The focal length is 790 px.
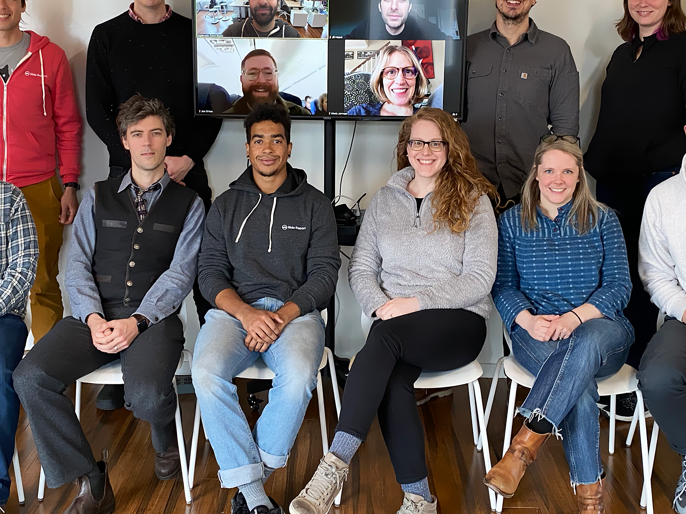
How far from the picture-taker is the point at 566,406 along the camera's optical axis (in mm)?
2408

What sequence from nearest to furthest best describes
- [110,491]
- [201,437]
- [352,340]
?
[110,491] → [201,437] → [352,340]

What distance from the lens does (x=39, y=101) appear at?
134 inches

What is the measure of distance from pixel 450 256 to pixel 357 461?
2.75 feet

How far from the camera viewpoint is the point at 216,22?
3.26 metres

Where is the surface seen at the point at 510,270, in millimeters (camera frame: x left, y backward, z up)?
(-591, -2779, -48)

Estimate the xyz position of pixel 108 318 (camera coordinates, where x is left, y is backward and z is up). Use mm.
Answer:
(805, -2727, -211)

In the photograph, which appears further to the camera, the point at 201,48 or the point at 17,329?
the point at 201,48

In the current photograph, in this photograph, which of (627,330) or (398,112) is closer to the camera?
(627,330)

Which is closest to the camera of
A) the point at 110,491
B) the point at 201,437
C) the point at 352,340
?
the point at 110,491

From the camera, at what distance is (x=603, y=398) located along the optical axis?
3.36m

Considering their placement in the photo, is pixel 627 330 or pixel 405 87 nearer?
pixel 627 330

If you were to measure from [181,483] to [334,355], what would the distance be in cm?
124

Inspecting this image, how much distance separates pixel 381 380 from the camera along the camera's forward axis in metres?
2.43

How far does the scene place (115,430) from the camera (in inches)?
126

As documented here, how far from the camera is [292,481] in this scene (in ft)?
9.03

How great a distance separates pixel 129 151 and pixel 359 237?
0.93m

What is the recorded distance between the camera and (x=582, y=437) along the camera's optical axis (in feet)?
7.95

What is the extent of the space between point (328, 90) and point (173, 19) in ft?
2.51

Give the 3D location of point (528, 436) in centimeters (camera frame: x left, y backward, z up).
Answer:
(-58, -248, -56)

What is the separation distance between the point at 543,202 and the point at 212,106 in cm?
146

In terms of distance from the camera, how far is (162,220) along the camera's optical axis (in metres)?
2.78

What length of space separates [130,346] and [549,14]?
236cm
